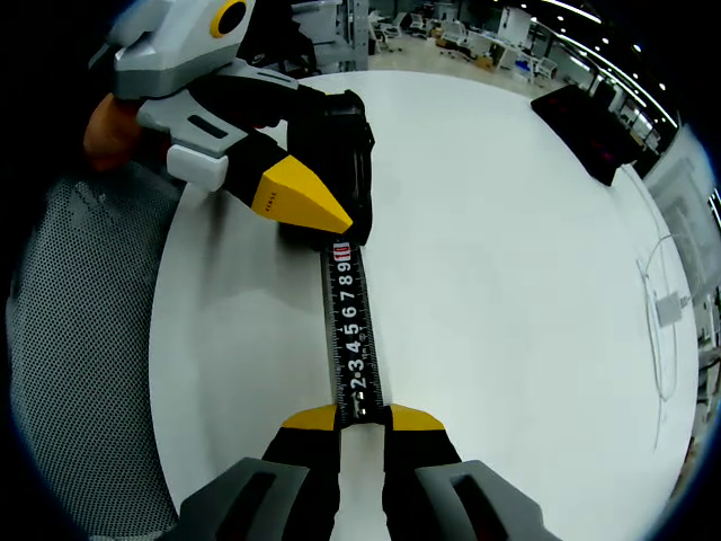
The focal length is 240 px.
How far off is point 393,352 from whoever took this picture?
13.3 centimeters
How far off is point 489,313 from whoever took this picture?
13.9 centimeters
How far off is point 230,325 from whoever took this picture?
14.0 centimeters
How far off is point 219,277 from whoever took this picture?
15.2 centimeters
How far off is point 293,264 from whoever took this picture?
15.3 centimeters
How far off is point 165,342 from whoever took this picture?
13.5 centimeters
